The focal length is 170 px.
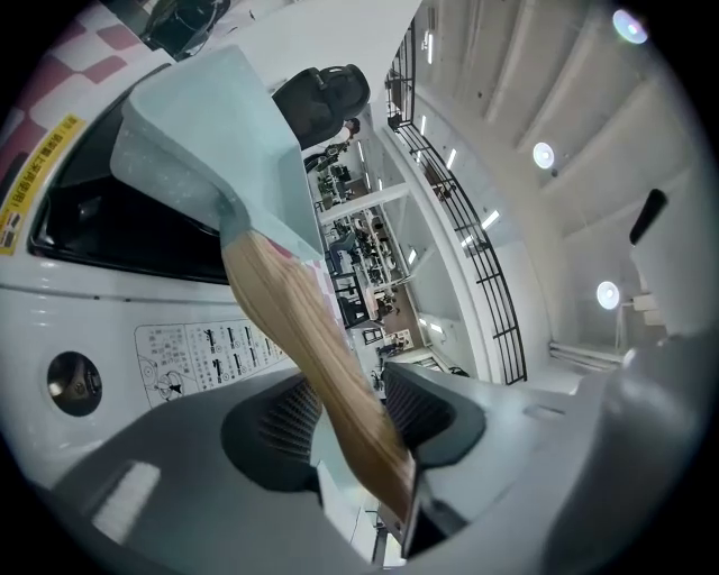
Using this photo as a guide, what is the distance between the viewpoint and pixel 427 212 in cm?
352.2

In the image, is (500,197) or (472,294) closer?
(472,294)

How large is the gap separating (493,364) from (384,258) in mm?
3335

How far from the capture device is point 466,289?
3.149 m

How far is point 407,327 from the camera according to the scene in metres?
6.221

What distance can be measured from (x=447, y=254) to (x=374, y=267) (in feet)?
5.332

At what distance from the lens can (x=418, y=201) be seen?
3592 millimetres

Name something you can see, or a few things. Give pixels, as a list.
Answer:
- handle [298,327]

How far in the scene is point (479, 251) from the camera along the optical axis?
3.401m

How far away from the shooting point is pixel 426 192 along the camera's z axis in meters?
3.497

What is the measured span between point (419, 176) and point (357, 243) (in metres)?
2.262

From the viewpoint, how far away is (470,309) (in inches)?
121.65

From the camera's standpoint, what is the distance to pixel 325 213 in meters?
3.877

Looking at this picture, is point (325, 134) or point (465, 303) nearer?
point (325, 134)

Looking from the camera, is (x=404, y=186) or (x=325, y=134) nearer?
(x=325, y=134)

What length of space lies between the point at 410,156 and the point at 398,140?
0.736m

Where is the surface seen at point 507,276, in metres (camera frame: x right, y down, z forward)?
(3.565, -0.198, 3.227)

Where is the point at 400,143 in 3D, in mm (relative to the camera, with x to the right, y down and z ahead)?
(1224, -3942, 3803)
